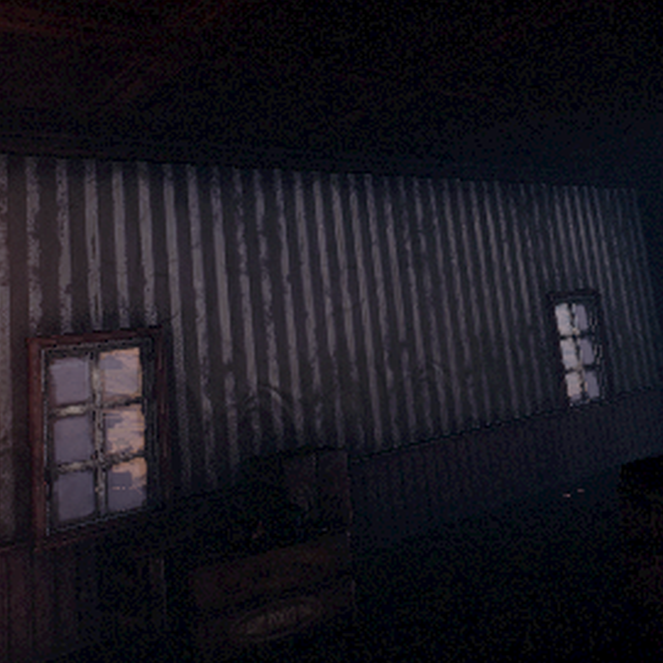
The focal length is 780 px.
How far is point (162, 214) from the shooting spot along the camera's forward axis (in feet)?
23.7

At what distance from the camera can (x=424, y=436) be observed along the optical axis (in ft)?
28.2

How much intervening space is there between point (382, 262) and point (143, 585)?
12.5 feet

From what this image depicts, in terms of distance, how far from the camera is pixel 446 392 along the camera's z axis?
8812 millimetres

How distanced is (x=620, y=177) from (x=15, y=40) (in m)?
8.59

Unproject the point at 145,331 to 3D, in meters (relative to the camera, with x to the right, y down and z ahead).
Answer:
(-1.50, -0.05, 7.00)

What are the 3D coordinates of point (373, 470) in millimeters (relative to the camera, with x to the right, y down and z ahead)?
(468, 1330, 8166)

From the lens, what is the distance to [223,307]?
24.5 feet

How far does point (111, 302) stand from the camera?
695 centimetres

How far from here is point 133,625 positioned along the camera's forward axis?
622cm

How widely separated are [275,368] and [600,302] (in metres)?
4.92

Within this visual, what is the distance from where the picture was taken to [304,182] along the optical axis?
8.03m

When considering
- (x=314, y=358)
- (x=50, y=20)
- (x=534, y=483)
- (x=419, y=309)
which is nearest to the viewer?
(x=50, y=20)

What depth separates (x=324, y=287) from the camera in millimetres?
8069

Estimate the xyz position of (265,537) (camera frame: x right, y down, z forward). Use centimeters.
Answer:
(-44, 149, 645)

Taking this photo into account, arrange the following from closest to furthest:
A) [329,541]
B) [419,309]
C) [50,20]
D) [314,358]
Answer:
[50,20] < [329,541] < [314,358] < [419,309]

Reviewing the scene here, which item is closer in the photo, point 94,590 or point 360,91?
point 360,91

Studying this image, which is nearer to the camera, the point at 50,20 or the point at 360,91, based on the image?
the point at 50,20

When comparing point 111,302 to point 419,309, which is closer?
point 111,302

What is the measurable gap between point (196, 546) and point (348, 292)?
2876 mm

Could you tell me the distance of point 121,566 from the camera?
21.5ft

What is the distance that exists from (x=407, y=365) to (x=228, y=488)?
2.25 meters

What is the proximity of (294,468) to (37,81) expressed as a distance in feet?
11.5
